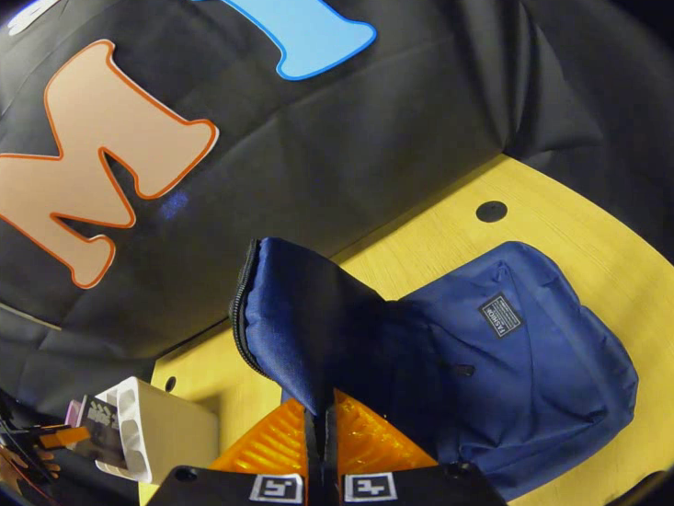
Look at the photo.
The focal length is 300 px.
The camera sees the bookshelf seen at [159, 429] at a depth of 11 in.
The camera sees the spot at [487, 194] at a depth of 20 in.
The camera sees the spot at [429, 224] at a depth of 20 in.
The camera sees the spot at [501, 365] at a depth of 9 in.
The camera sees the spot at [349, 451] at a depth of 3 in.
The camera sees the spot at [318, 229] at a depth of 20 in.
